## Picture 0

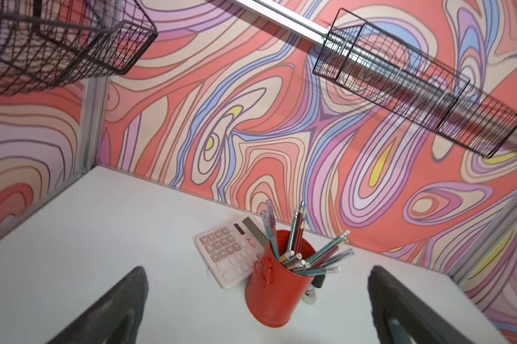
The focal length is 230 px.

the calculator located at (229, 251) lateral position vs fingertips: Left: 5.2 cm.
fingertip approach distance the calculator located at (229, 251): 25.9 cm.
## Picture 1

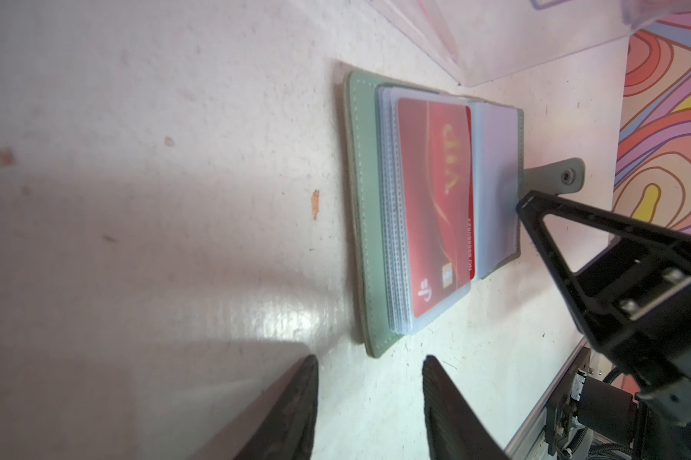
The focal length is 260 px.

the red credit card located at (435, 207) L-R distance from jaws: Right: 3.2 cm.
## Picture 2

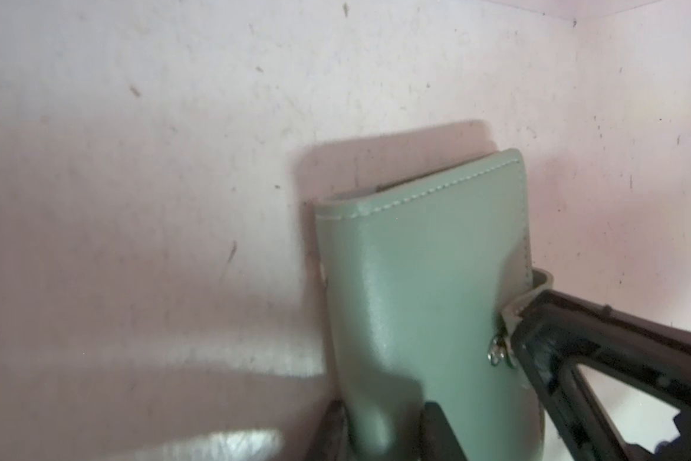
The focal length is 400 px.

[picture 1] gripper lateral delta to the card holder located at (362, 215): Left: 0.2 cm.
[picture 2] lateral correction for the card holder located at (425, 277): Right.
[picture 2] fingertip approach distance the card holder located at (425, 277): 1.7 cm.
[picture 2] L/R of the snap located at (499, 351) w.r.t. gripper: Right.
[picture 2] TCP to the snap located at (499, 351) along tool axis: 2.5 cm.
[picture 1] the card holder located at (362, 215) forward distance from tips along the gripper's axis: 3.0 cm.
